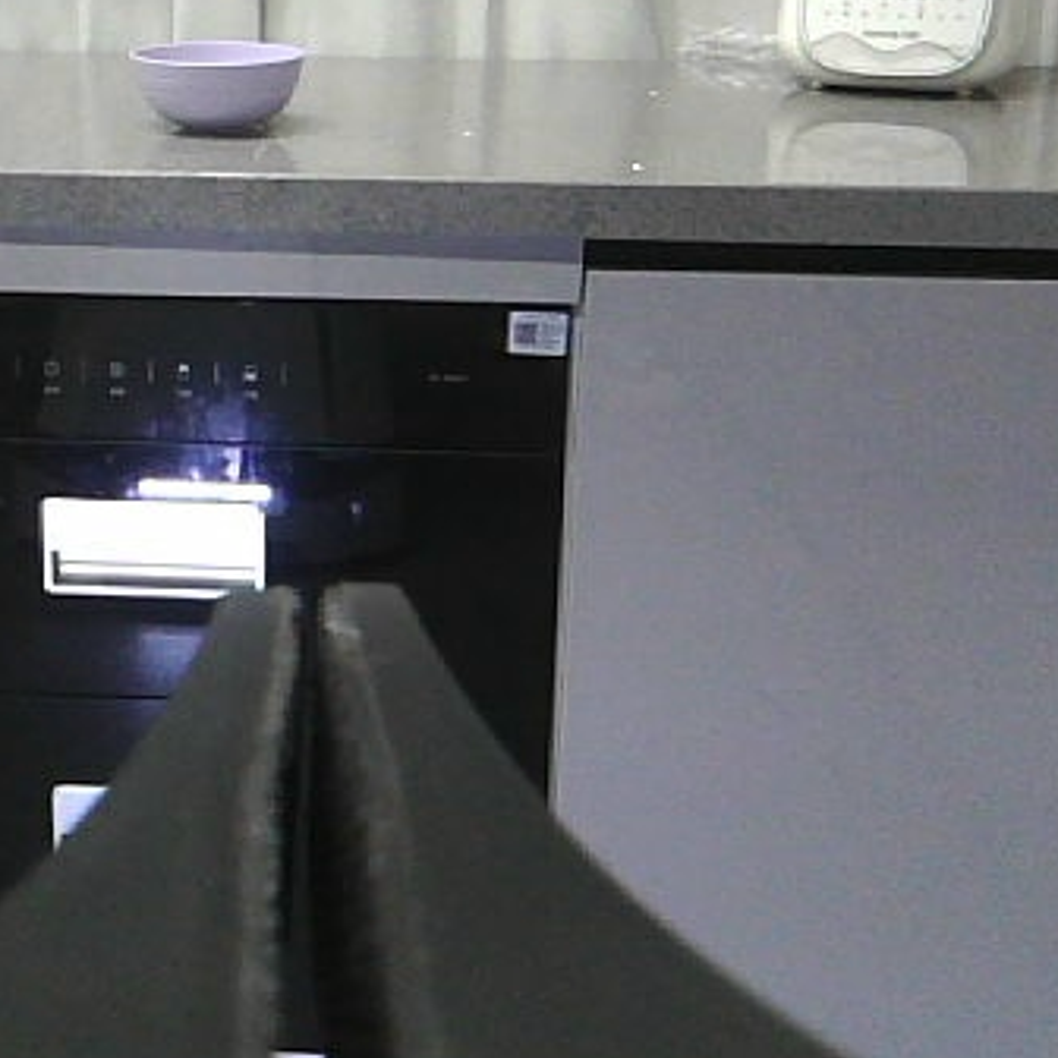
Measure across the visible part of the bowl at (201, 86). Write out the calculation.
True size ≈ 11.4 cm
Edges: (140, 86), (294, 86)
Size in the image = 294 - 140 = 154 px
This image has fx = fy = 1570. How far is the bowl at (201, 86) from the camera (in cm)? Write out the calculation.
Depth = focal length × true size / size in the image = 1570 × 11.4 / 154 = 116.2 cm
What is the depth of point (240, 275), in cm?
107.3
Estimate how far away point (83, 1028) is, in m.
0.064
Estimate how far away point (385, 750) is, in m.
0.091
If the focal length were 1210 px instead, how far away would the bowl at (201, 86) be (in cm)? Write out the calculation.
Depth = focal length × true size / size in the image = 1210 × 11.4 / 154 = 89.6 cm
